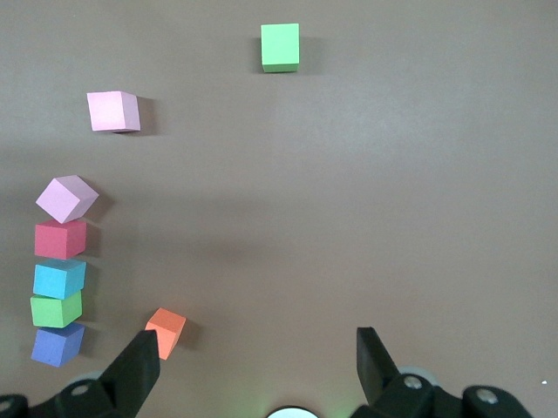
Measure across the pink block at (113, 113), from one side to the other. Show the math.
Physical size: about 6.5 cm
Edges: (113, 91), (113, 131)
Size in pixels = 131 - 91 = 40 px
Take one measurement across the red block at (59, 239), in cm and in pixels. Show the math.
Physical size: about 6.4 cm
Edges: (59, 259), (60, 224)
Size in pixels = sqrt((60 - 59)^2 + (259 - 224)^2) = 35 px
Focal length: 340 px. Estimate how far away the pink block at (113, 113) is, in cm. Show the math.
Distance from the camera = focal length * physical size / size in pixels = 340 * 6.5 / 40 = 55.2 cm
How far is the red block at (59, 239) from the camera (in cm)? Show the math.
Distance from the camera = focal length * physical size / size in pixels = 340 * 6.4 / 35 = 62.2 cm
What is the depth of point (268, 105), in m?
0.60
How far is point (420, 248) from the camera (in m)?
0.64
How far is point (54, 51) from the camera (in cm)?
61.1
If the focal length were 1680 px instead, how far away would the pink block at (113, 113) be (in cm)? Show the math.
Distance from the camera = focal length * physical size / size in pixels = 1680 * 6.5 / 40 = 273.0 cm
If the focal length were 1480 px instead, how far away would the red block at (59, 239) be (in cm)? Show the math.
Distance from the camera = focal length * physical size / size in pixels = 1480 * 6.4 / 35 = 270.6 cm
